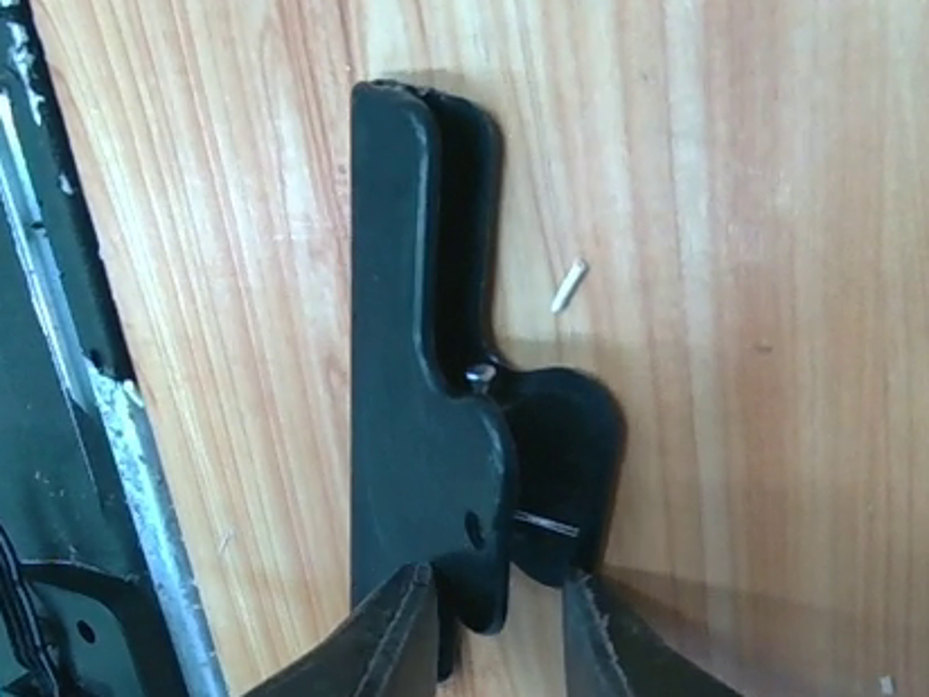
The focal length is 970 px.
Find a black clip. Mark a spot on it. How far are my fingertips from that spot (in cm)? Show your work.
Where the fingertips would meet: at (470, 592), depth ≈ 14.9 cm
Black clip: at (488, 440), depth ≈ 13.3 cm
Forward = object depth − fingertip depth = 13.3 − 14.9 = -1.6 cm
Right of the fingertips ≈ 0.3 cm
Down from the fingertips ≈ -2.3 cm
Total distance = √(forward² + right² + down²) = √((-1.6)² + 0.3² + (-2.3)²) = 2.8 cm
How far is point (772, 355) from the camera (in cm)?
12.0
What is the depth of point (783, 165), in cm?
11.0
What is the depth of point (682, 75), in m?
0.111
